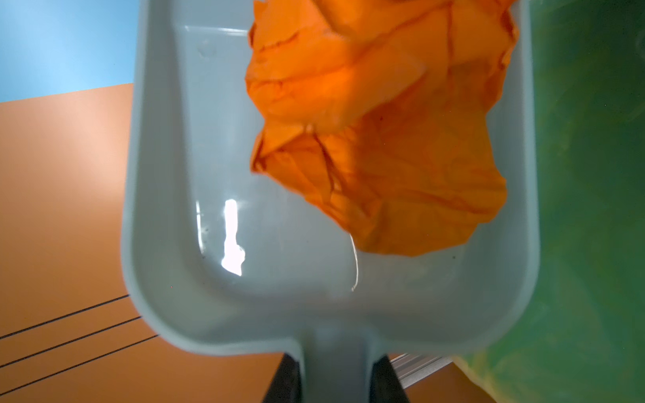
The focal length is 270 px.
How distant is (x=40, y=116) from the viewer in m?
0.24

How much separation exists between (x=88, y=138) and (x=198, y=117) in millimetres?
223

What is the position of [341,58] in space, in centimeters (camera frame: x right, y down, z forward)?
(0.5, -3.6, 7.1)

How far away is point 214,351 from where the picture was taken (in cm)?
7.6

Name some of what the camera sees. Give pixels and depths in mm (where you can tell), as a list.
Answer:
- orange paper wad (375, 126)
- pale dustpan (194, 208): 103 mm

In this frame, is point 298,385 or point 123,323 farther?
point 123,323

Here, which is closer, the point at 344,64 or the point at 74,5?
the point at 344,64

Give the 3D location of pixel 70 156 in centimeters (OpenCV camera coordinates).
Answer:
(-23.1, -3.9, 25.5)

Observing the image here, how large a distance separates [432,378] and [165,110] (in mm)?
710

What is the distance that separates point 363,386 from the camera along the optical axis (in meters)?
0.08

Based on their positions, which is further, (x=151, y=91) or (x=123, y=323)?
(x=123, y=323)

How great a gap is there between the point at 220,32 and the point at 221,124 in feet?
0.11

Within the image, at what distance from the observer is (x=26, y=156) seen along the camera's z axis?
248 mm

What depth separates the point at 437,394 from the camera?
1.873 feet

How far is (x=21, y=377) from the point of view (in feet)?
1.10

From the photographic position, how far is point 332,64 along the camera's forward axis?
0.07 meters

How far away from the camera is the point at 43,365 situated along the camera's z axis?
337 mm

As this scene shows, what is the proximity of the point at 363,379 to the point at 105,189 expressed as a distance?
0.31 metres
